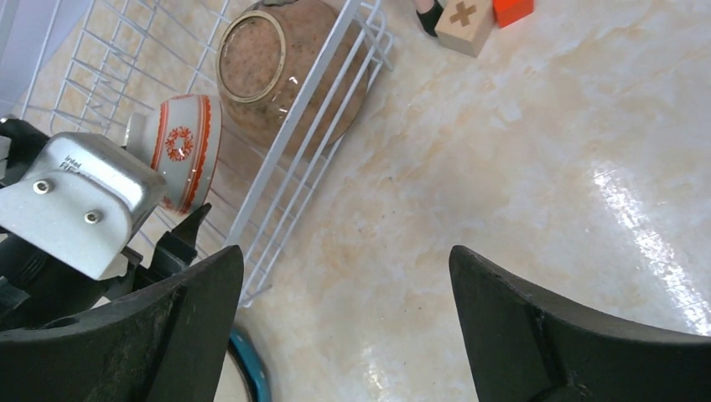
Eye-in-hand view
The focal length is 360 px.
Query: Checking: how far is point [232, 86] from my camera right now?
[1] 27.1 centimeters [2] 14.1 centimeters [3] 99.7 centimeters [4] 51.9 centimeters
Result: 1
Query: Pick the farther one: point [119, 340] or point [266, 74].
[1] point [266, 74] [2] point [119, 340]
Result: 1
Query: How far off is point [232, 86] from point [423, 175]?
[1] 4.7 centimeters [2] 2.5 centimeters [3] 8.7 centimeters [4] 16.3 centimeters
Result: 4
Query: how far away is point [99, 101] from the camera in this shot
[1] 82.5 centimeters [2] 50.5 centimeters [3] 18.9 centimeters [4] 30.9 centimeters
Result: 2
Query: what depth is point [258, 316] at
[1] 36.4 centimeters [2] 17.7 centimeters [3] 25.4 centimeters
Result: 1
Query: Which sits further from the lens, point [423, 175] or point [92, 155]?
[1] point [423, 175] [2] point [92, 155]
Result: 1
